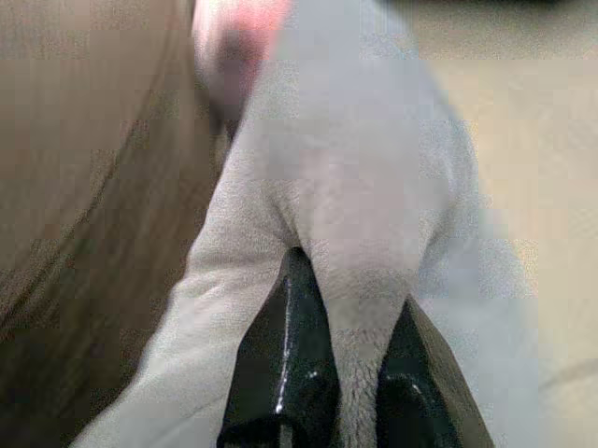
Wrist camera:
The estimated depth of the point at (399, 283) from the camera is 6.4cm.
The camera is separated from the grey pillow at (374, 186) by 7.7cm.
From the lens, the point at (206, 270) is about 11.1cm away.
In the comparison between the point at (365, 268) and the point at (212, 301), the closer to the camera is the point at (365, 268).
